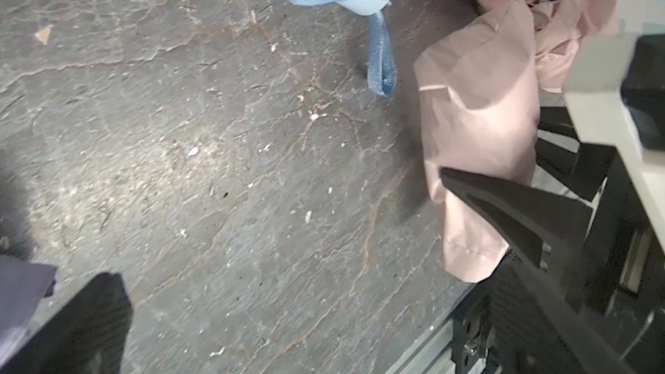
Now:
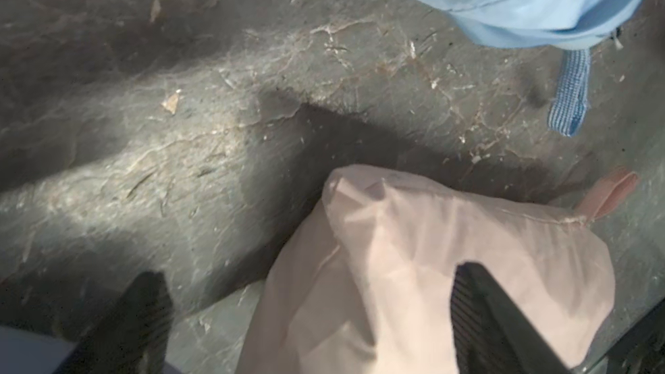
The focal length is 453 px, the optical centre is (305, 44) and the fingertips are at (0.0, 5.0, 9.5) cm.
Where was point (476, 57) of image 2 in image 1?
[308, 30]
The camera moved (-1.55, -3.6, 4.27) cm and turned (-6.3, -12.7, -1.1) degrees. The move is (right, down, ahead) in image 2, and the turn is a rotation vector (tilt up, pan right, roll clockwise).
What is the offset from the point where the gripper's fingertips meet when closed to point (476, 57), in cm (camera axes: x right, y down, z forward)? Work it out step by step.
In image 1: (308, 30)
Lens distortion: small
Without the rotation = (308, 30) rotated by (6.3, 12.7, 1.1) degrees = (412, -20)
Parallax in y = -20 − 57 = -77 px
Pixels from centre = -20 − 44 = -64 px
Depth = (focal length × move down − pixels from centre × move ahead) / parallax = (453 × (-3.6) − (-64) × 4.27) / (-77) = (-1630.8 − (-273.28)) / (-77) = -1357.52 / (-77) = 17.6 cm
Right of the camera = (x − centre x) × depth / focal length = (476 − 305) × 17.6 / 453 = 6.6 cm
Down from the camera = (y − centre y) × depth / focal length = (57 − 44) × 17.6 / 453 = 0.5 cm
From the fingertips = (right, down, depth) − fingertips = (6.6, 0.5, 17.6) − (0.0, 5.0, 9.5) = (6.6, -4.5, 8.1) cm
Is that point where the fingertips would close? no
